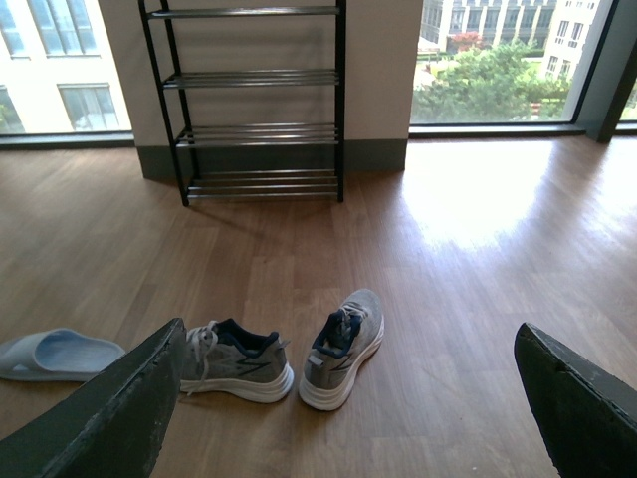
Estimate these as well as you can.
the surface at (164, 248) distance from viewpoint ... 103 centimetres
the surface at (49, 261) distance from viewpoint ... 99 centimetres
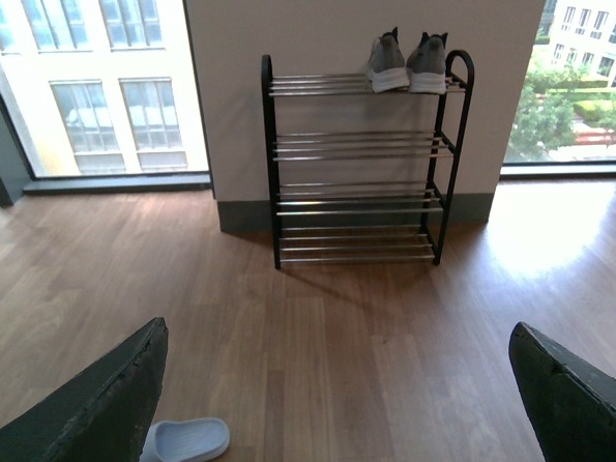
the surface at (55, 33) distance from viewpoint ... 141 centimetres
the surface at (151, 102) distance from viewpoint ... 156 centimetres
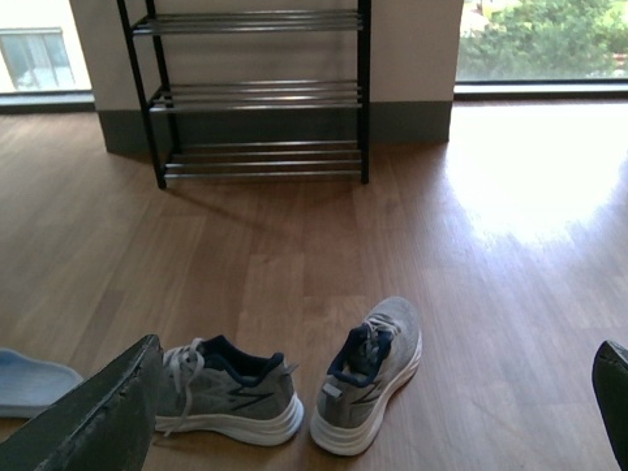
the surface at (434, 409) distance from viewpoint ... 69 centimetres
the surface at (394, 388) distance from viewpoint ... 69 centimetres
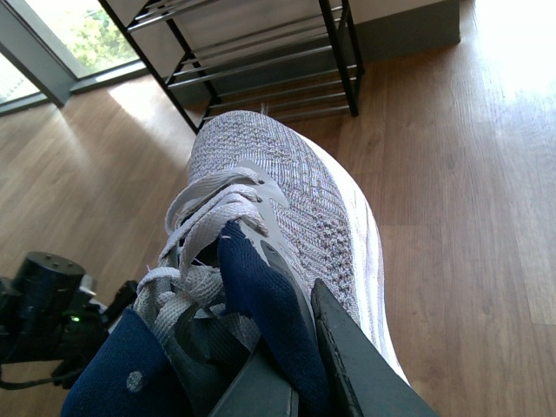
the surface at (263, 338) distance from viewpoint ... 7 centimetres
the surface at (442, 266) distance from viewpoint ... 61 centimetres
